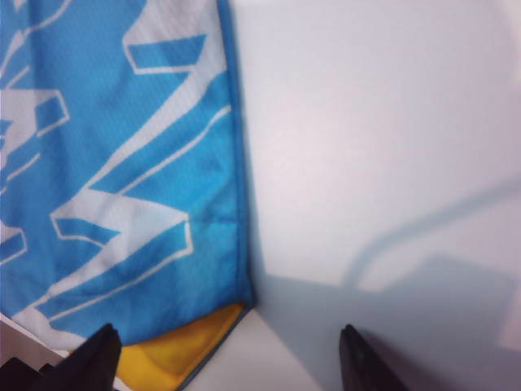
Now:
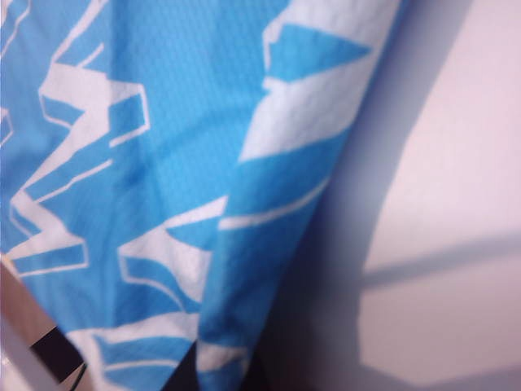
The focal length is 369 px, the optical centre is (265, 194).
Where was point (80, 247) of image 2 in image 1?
[20, 235]
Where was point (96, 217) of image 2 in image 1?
[31, 202]
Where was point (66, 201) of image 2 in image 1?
[6, 198]
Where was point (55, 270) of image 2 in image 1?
[1, 262]
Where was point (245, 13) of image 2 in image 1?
[111, 37]
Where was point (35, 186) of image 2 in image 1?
out of view
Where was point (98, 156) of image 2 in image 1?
[28, 152]
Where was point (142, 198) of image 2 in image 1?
[63, 173]
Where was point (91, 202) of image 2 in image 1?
[26, 191]
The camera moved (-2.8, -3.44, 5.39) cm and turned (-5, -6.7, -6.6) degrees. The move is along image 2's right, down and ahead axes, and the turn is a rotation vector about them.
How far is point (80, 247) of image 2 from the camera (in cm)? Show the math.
In image 1: (20, 235)
Lens distortion: small
With the camera's turn undone = (20, 235) rotated by (5, 6.7, 6.6) degrees = (77, 177)
Shift in y = 177 - 247 = -70 px
Pixels from centre = 177 - 194 = -17 px
Depth = (focal length * move down - pixels from centre * move ahead) / shift = (369 * (-3.44) - (-17) * 5.39) / (-70) = (-1269.36 - (-91.63)) / (-70) = -1177.73 / (-70) = 16.8 cm
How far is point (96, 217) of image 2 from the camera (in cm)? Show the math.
In image 1: (31, 202)
Lens distortion: small
With the camera's turn undone = (31, 202) rotated by (5, 6.7, 6.6) degrees = (89, 147)
Shift in y = 147 - 217 = -70 px
Pixels from centre = 147 - 194 = -47 px
Depth = (focal length * move down - pixels from centre * move ahead) / shift = (369 * (-3.44) - (-47) * 5.39) / (-70) = (-1269.36 - (-253.33)) / (-70) = -1016.03 / (-70) = 14.5 cm
